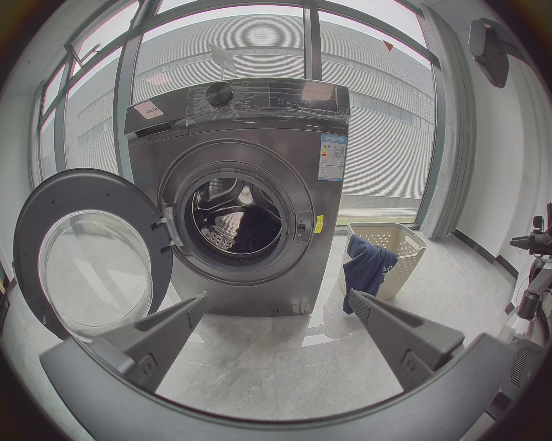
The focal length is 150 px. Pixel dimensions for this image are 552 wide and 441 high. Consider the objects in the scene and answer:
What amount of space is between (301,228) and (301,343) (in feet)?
1.582

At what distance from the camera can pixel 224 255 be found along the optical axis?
0.505 metres

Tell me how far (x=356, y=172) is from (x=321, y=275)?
1.008 metres

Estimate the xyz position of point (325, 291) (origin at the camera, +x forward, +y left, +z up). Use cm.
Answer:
(73.0, -26.5, -38.8)

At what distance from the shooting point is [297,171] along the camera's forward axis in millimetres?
339

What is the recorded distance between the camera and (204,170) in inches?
13.19

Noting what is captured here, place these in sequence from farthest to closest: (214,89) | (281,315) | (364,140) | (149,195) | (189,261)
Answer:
(364,140)
(281,315)
(189,261)
(149,195)
(214,89)

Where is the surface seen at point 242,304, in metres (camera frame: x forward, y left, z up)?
(0.543, 0.135, -0.343)

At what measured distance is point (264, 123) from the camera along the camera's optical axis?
286 millimetres

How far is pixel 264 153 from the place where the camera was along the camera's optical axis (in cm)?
32.1

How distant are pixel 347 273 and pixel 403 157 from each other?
4.362ft

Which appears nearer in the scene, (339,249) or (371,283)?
(371,283)

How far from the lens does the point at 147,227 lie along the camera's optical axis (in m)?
0.306

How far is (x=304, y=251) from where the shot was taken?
0.439 meters

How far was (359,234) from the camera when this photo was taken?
0.724 meters

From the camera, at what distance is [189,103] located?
25.2 centimetres

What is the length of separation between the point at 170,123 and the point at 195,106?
0.073m

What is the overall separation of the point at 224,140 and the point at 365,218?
1.422 metres

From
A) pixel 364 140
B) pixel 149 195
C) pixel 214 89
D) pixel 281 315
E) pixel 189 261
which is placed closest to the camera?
pixel 214 89

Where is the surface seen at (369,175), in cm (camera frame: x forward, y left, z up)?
(113.9, -81.4, 38.3)

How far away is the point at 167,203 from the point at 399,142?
1.698 metres

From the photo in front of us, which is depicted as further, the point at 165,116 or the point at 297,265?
the point at 297,265

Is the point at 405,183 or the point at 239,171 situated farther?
the point at 405,183
